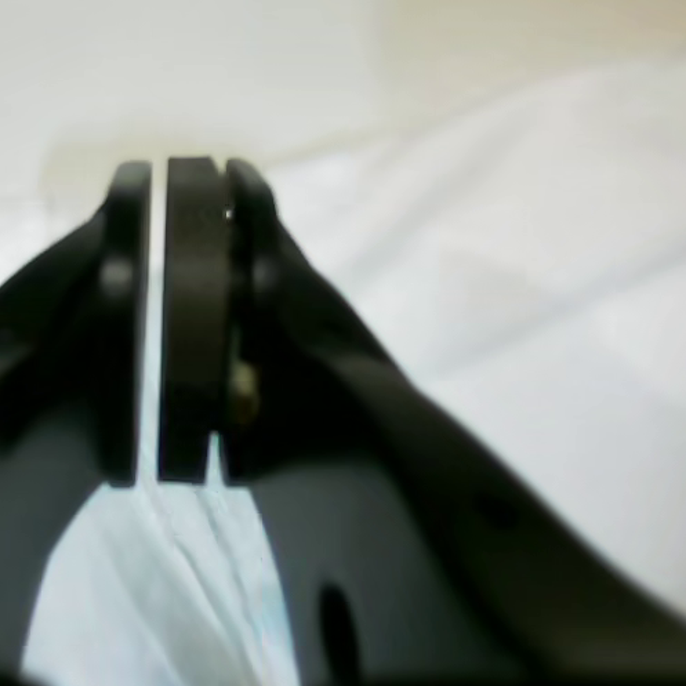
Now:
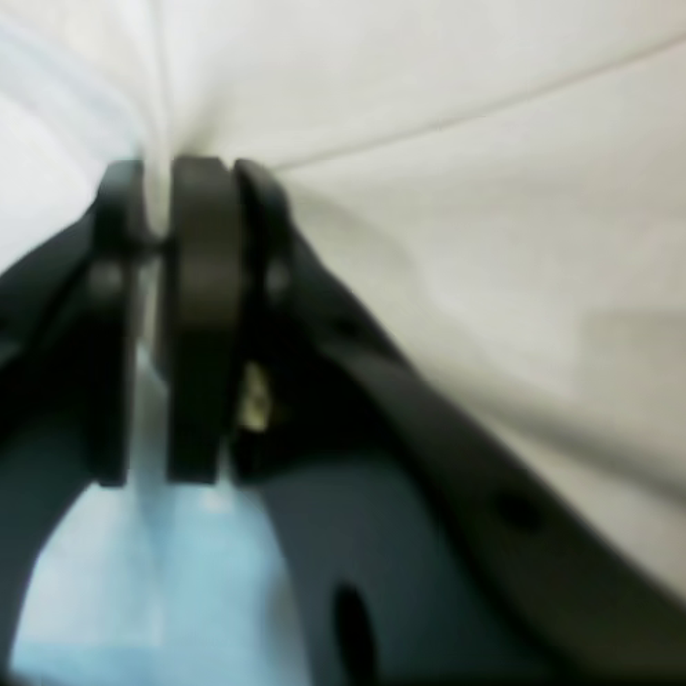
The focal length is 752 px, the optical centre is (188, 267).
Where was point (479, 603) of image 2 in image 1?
on the gripper
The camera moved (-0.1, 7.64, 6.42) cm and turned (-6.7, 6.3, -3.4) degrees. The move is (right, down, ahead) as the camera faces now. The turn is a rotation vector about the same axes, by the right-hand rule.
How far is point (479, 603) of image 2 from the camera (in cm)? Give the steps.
Same point in image 1: it moves with the camera, so can't triangulate
Estimated depth ≈ 5.6 cm
